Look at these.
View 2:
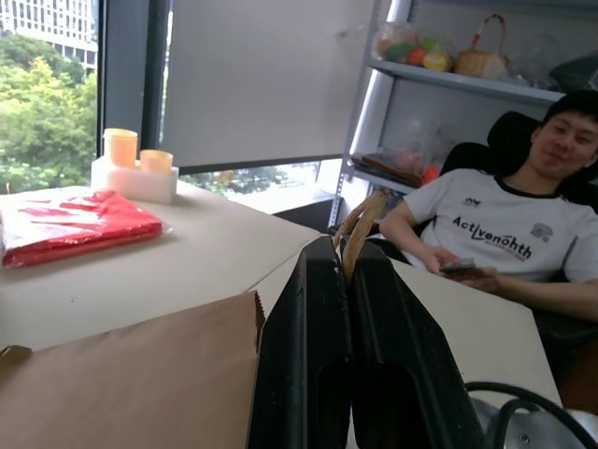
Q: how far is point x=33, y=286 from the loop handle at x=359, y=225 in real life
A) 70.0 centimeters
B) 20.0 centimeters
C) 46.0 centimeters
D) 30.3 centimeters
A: C)
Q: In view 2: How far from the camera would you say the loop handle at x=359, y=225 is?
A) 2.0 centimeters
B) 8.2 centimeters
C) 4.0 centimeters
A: B)
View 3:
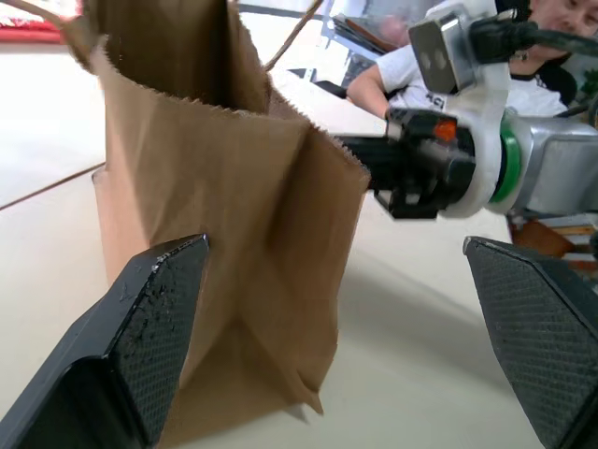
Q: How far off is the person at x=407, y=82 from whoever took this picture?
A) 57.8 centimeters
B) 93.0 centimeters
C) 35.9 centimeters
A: B)
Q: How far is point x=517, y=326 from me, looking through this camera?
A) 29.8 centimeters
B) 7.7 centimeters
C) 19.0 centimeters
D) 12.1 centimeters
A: B)
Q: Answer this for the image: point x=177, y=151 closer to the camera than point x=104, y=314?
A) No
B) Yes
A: A)
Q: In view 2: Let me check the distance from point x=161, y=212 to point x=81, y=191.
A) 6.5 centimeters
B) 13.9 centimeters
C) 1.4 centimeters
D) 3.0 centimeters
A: B)
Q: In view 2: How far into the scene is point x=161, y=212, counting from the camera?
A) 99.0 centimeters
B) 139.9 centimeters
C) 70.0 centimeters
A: C)
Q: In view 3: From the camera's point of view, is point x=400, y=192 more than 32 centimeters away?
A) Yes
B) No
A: B)
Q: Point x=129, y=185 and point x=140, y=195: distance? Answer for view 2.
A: 2.7 centimeters
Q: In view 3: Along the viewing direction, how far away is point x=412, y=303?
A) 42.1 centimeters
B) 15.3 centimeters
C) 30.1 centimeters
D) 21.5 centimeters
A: C)
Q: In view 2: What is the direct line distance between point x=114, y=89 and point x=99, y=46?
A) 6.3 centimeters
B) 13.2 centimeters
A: B)
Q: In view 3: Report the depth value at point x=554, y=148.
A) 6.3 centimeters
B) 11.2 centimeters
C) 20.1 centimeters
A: C)
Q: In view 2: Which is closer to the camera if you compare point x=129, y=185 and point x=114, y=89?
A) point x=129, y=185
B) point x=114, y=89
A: A)
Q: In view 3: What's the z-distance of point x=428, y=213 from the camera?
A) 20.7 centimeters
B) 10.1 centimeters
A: A)
